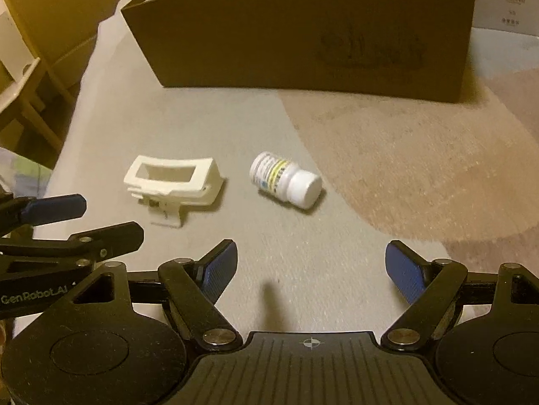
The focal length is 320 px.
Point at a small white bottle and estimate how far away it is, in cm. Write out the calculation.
Pixel: (277, 176)
Edge pixels: (252, 162), (318, 197)
Apparent span = sqrt((318 - 252)^2 + (197 - 162)^2) = 75 px
Actual span: about 5.2 cm
Distance from the camera = focal length * actual span / apparent span = 320 * 5.2 / 75 = 22.2 cm
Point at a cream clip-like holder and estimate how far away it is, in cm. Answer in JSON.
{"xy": [168, 185], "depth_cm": 22.1}
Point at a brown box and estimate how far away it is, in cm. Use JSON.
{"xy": [357, 6], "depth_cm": 21.0}
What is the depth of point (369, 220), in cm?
20.9
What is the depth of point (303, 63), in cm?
27.2
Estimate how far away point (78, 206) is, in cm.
19.4
